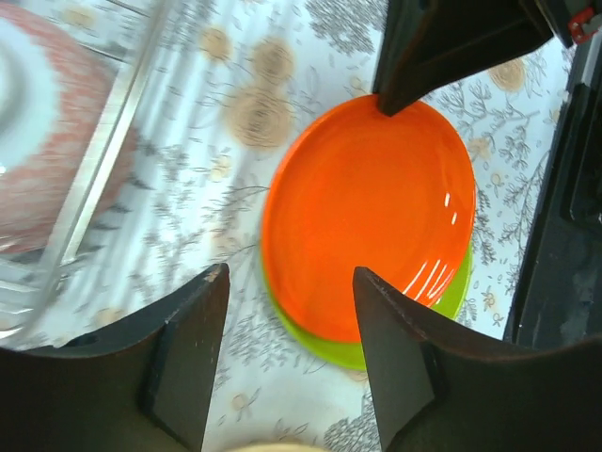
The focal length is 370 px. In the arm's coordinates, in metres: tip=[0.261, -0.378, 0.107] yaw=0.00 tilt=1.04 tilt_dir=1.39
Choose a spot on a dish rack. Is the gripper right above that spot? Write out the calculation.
Dish rack: at (25, 298)
Where the gripper would land: (261, 275)
Offset right in the image: about -0.123 m
Offset up in the image: about -0.014 m
Image right, in the arm's axes = (cos(yaw), sin(yaw)) = (cos(0.00), sin(0.00)) = (1.000, 0.000)
Image up, in the arm's axes = (-sin(yaw), cos(yaw)) = (0.000, 1.000)
Move = offset right * image right + offset up * image up = -0.123 * (1.000, 0.000) + (-0.014) * (0.000, 1.000) = (-0.123, -0.014) m
Goal = tip + move = (0.261, -0.378) + (-0.123, -0.014) = (0.138, -0.392) m
Distance to move = sqrt((-0.123)^2 + (-0.014)^2) = 0.124 m
Lined up (within 0.02 m)? 0.124 >= 0.02, so no
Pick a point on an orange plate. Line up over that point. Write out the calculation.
Orange plate: at (372, 190)
Where the gripper would land: (261, 275)
Offset right in the image: about 0.070 m
Offset up in the image: about 0.053 m
Image right, in the arm's axes = (cos(yaw), sin(yaw)) = (cos(0.00), sin(0.00)) = (1.000, 0.000)
Image up, in the arm's axes = (-sin(yaw), cos(yaw)) = (0.000, 1.000)
Move = offset right * image right + offset up * image up = 0.070 * (1.000, 0.000) + 0.053 * (0.000, 1.000) = (0.070, 0.053) m
Goal = tip + move = (0.261, -0.378) + (0.070, 0.053) = (0.331, -0.325) m
Distance to move = sqrt(0.070^2 + 0.053^2) = 0.088 m
Lined up before moving (within 0.02 m)? 0.088 >= 0.02, so no
